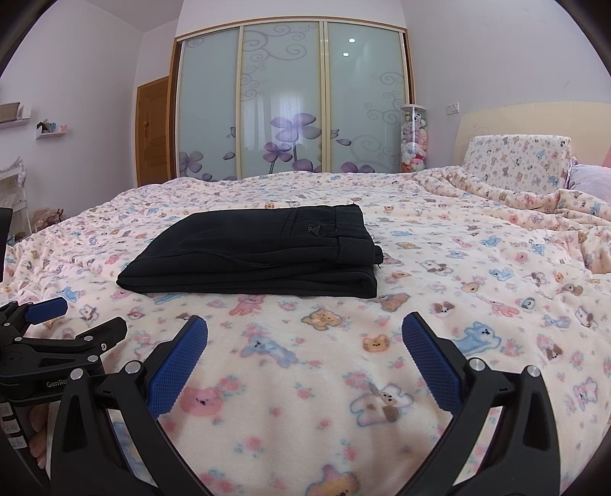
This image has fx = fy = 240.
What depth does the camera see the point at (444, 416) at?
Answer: approx. 0.09 m
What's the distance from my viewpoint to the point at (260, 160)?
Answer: approx. 2.15 m
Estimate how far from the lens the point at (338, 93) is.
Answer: approx. 1.90 m
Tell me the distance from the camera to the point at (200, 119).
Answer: approx. 1.99 m
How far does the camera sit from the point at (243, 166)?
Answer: approx. 2.17 m
